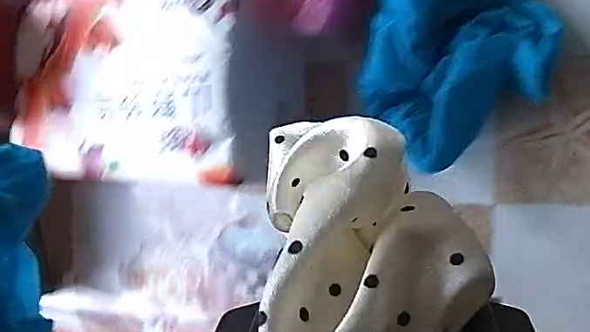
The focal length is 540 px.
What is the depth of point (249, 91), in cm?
20.0
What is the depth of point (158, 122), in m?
0.198
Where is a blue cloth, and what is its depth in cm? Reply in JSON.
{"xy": [454, 31], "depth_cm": 18.7}
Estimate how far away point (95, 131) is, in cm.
21.1
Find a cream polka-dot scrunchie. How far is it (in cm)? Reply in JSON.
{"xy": [376, 282], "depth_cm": 8.6}
